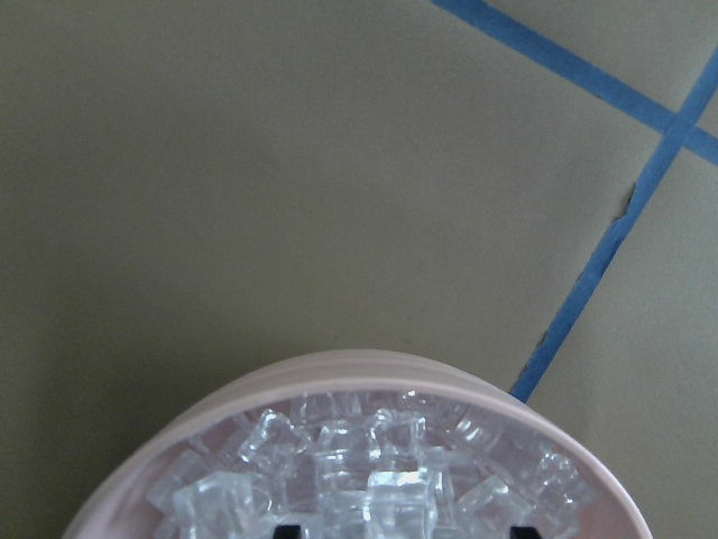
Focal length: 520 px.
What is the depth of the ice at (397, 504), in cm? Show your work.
Physical size: about 2.5 cm
Edges: (366, 504), (434, 504)
Size in the image = 434 - 366 = 68 px
Depth = focal length * physical size / size in the image = 520 * 2.5 / 68 = 19.1 cm
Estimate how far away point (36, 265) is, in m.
0.229
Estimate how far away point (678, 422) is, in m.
0.265
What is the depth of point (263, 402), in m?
0.141
